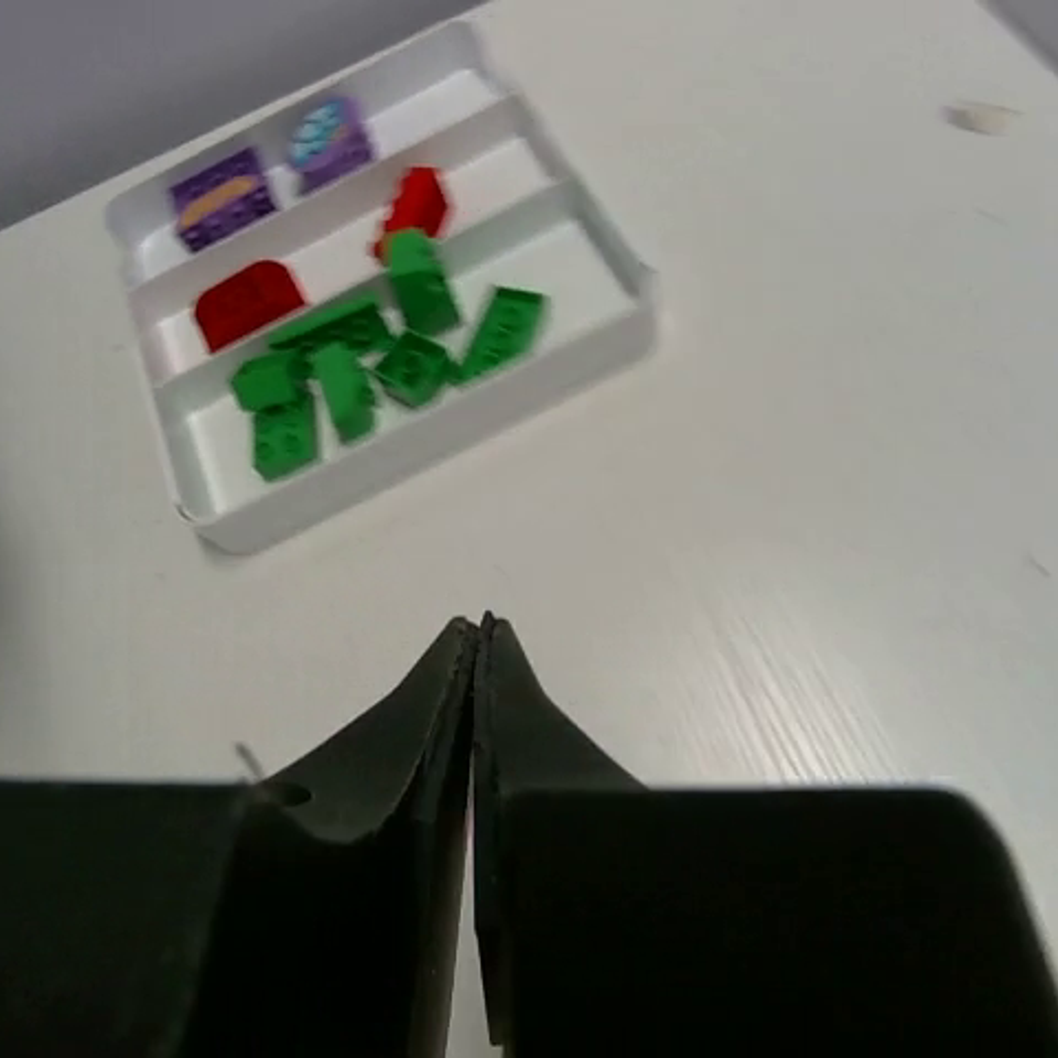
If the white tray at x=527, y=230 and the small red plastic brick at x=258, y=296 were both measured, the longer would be the white tray.
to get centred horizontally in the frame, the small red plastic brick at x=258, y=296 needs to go right.
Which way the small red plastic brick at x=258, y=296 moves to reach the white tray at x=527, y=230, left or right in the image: right.
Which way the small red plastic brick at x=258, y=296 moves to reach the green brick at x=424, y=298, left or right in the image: right.
